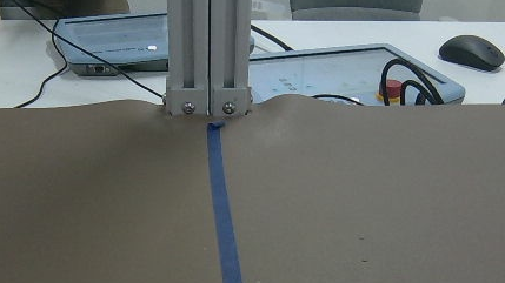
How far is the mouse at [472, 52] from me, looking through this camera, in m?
The mouse at [472, 52] has a depth from the camera of 0.827 m.
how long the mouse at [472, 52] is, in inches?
Measured along its longest side, the mouse at [472, 52] is about 3.5 in.
